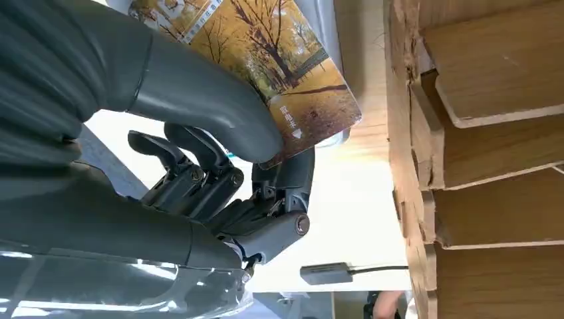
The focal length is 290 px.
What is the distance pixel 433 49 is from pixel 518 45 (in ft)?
0.090

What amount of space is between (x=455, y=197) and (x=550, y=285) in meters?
0.069

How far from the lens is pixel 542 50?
9.8cm

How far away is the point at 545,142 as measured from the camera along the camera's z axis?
9.7 centimetres

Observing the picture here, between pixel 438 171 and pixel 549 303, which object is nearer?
pixel 438 171

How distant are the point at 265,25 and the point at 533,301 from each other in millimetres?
168

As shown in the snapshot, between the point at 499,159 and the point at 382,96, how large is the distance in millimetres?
96

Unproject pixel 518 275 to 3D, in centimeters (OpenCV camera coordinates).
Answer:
(11.5, 5.5, 13.9)

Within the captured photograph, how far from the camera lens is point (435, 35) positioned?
0.121 metres

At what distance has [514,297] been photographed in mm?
133

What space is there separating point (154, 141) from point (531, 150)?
164 millimetres

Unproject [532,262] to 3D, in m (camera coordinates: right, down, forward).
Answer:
(0.124, 0.050, 0.141)

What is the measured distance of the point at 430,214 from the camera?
0.341ft

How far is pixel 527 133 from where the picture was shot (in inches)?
3.99

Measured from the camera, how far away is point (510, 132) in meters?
0.104

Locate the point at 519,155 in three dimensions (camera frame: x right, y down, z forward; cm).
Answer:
(8.2, -0.2, 9.8)

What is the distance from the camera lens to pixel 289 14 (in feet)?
0.337

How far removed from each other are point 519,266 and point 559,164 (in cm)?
7.5

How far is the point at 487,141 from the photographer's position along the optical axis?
0.105 m
